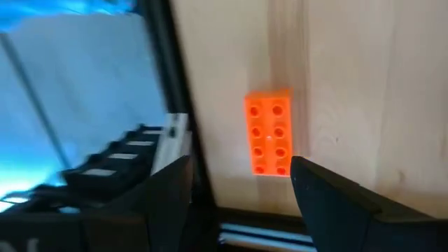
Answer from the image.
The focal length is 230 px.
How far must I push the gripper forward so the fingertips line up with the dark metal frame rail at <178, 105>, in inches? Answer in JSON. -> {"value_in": 4.2}
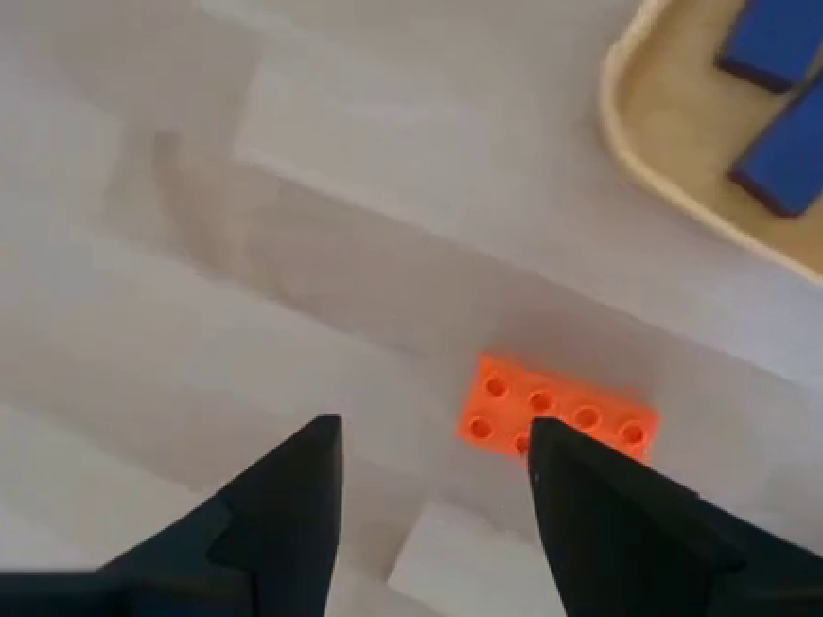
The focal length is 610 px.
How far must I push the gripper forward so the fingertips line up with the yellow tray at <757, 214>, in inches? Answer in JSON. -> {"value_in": 4.5}
